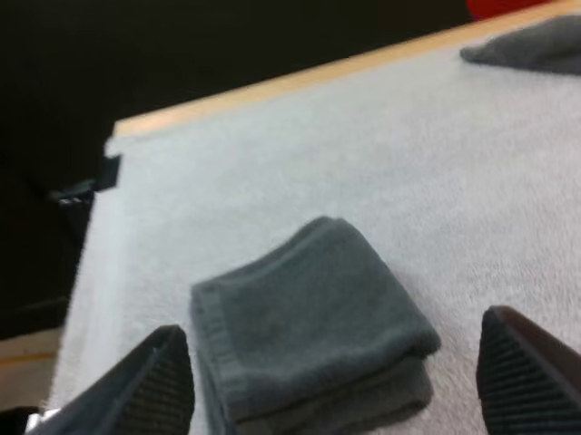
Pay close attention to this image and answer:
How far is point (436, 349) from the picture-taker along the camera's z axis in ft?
1.165

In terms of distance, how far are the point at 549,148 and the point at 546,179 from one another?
0.044 m

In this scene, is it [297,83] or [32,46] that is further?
[32,46]

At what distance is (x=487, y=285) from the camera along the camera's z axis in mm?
423

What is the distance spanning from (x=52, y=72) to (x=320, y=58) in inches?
19.11

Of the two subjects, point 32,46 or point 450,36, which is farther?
point 32,46

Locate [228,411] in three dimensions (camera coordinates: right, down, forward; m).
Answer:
(-0.046, 0.114, 0.342)

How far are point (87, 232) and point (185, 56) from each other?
52.7cm

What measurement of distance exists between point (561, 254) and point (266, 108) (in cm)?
38.2

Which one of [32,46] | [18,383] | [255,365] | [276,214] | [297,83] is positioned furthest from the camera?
[18,383]

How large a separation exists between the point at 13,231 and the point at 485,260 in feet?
3.913

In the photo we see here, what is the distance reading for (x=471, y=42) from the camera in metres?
0.679

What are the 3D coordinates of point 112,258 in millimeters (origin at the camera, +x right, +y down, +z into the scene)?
(-184, 30, 537)

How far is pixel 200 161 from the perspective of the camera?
623 millimetres

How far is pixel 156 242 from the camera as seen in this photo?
540 millimetres

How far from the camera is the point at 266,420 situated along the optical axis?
0.343m

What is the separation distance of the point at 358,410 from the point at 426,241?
0.171 meters

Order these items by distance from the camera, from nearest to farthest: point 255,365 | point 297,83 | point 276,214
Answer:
point 255,365 < point 276,214 < point 297,83

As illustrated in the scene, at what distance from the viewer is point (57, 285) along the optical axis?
1451mm

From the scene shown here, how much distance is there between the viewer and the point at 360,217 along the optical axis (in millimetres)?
503

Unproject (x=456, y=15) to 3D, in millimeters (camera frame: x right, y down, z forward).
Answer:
(282, -390, 1024)

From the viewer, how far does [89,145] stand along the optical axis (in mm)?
1095
